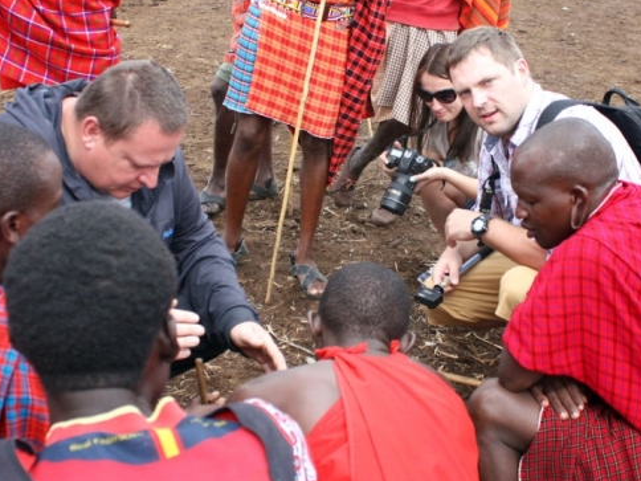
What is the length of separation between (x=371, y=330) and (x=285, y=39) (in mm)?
2002

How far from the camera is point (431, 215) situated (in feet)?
13.4

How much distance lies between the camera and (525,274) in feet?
10.3

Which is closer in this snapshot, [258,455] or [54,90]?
[258,455]

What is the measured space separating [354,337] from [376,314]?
0.09 m

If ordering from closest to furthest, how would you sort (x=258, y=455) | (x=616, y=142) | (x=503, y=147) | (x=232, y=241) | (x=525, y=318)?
(x=258, y=455) < (x=525, y=318) < (x=616, y=142) < (x=503, y=147) < (x=232, y=241)

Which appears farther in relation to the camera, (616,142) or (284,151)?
(284,151)

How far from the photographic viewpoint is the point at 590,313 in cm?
222

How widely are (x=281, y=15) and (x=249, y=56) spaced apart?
0.24 meters

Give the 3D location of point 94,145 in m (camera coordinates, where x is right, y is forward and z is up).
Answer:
(-0.66, 2.49, 0.28)

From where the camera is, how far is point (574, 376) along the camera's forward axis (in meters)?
2.32

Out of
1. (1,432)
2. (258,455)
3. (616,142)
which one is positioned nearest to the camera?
(258,455)

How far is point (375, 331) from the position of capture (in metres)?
2.25

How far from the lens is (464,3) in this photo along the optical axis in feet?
15.5

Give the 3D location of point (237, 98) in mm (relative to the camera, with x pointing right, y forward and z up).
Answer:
(-376, 3832, 648)

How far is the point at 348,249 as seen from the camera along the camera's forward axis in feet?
14.7

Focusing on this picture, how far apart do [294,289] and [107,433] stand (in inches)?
107

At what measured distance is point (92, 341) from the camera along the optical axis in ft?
4.52

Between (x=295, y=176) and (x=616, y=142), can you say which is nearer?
(x=616, y=142)

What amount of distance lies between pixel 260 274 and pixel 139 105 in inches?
72.7

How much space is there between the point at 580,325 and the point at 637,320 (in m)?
0.15

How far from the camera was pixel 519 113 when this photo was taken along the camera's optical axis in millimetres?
3175

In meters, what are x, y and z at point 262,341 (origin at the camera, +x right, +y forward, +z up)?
(-0.17, 2.56, -0.31)
